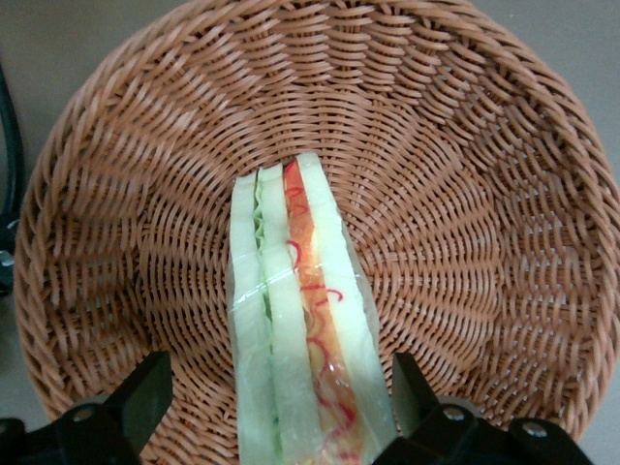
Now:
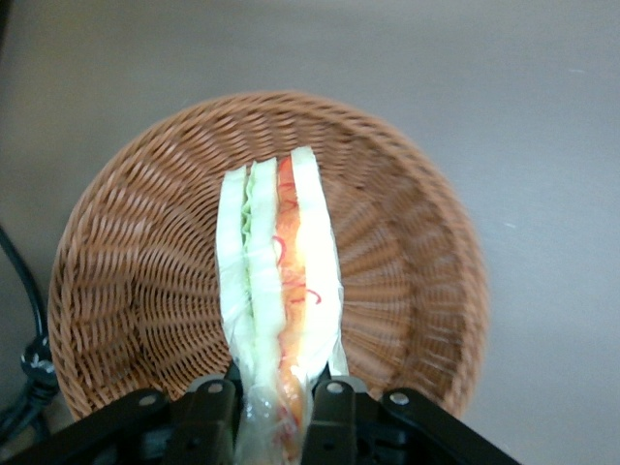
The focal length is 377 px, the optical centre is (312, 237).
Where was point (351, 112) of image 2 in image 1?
[535, 63]
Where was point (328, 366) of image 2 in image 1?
moved
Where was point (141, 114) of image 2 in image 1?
out of view
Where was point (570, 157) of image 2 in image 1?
out of view
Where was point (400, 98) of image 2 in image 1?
[565, 77]
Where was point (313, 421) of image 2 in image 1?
on the gripper
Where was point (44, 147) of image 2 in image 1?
out of view
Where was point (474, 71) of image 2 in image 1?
out of view
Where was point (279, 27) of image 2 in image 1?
out of view
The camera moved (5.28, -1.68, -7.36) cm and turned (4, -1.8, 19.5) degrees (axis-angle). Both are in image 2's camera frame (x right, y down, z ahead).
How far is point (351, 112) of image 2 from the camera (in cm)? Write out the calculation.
Match in image 1: (535, 63)
Lens distortion: small
With the camera's turn undone = (535, 63) rotated by (-4, 1.8, -19.5) degrees = (477, 27)
Parallax in x = 477 - 351 = 126 px
Pixels from centre = 477 - 312 = 165 px
Depth = (focal length · move right - pixels from centre · move ahead) / parallax = (377 · 5.28 - 165 · (-7.36)) / 126 = (1990.56 - (-1214.4)) / 126 = 3204.96 / 126 = 25.4 cm
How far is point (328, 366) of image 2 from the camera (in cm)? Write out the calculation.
Match in image 1: it moved, so can't triangulate
Depth ≈ 13.3 cm
